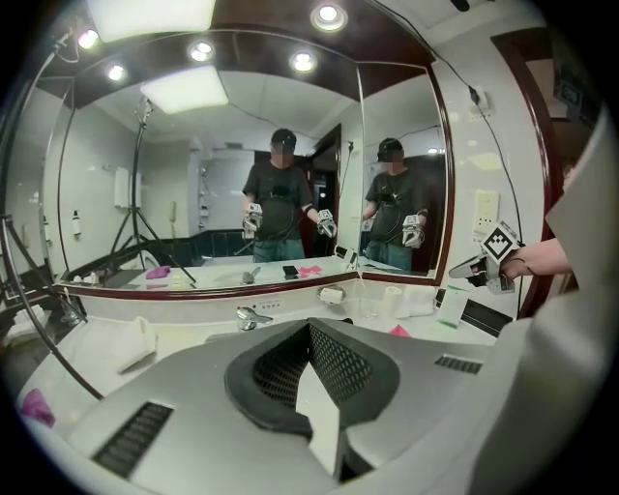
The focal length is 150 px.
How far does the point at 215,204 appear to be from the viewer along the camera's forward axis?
2.017 m

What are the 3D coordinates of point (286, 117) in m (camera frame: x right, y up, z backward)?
(-0.189, 1.272, -1.169)

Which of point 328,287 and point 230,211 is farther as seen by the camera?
point 230,211

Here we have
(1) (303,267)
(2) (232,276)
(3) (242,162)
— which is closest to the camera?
(2) (232,276)

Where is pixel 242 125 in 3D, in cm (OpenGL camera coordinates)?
(-70.6, 133.5, -127.1)

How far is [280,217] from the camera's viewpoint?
0.978 m

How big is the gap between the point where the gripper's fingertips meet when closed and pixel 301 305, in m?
0.449

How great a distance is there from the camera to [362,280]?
1.754 ft

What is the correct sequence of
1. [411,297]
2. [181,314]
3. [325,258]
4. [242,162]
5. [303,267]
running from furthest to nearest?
[242,162], [325,258], [303,267], [411,297], [181,314]

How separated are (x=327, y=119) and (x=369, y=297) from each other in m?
1.552

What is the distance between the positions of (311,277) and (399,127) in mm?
972

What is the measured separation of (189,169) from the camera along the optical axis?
4.359ft

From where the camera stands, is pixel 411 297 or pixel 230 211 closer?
pixel 411 297

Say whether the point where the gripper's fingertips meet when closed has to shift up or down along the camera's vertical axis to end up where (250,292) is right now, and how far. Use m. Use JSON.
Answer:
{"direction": "down", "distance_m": 0.101}

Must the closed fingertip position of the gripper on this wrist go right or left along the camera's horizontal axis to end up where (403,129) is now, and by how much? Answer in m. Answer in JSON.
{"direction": "right", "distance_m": 0.554}

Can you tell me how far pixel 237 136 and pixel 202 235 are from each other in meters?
1.508

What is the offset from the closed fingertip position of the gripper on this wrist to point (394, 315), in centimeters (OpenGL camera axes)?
(32.5, -21.5, -35.7)

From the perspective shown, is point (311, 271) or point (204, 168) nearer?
point (311, 271)

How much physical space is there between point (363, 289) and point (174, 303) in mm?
710

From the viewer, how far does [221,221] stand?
2137 mm

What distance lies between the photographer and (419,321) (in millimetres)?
433

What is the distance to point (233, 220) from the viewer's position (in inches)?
87.07

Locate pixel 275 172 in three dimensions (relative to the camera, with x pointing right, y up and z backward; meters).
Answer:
(-0.199, 0.470, -0.878)

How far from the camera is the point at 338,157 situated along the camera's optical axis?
1.094 m

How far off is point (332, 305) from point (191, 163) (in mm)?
2109

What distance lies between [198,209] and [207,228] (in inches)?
14.60

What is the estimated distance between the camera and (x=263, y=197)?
3.017 ft
